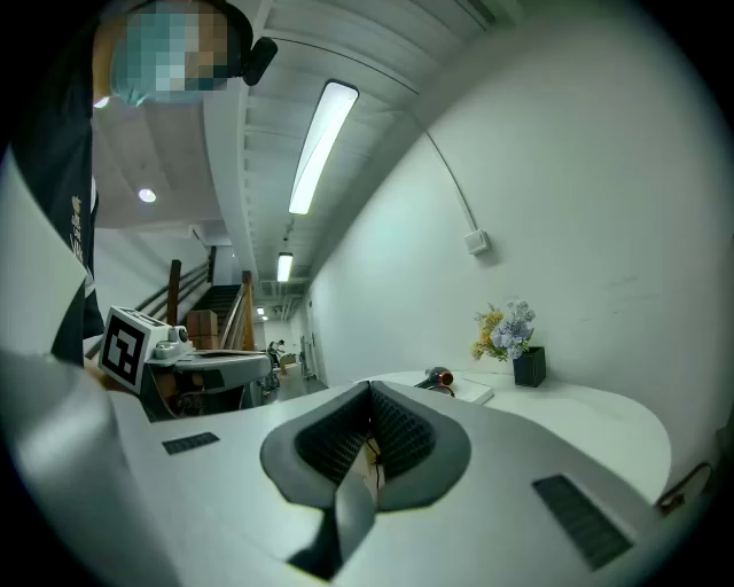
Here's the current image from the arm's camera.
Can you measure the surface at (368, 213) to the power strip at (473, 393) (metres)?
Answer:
About 1.64m.
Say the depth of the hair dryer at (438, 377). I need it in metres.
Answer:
About 0.66m.
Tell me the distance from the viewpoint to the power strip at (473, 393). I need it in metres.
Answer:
About 0.49m.
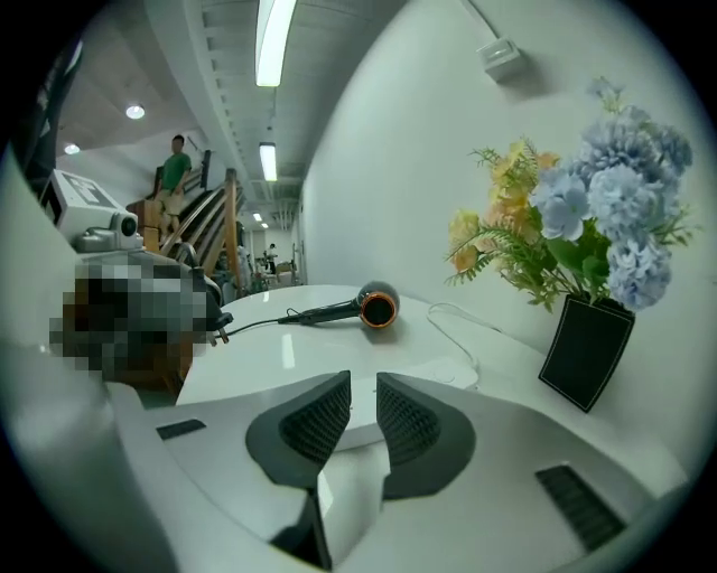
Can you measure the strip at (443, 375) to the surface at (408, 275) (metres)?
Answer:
About 0.45m.
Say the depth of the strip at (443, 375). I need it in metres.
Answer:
About 0.16m.
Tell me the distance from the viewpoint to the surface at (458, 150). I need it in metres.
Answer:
About 0.32m.
